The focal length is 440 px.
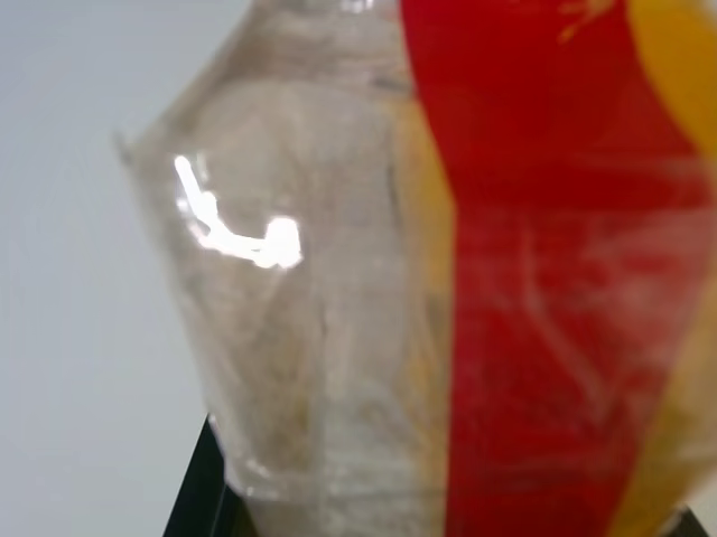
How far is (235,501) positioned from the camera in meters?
0.064
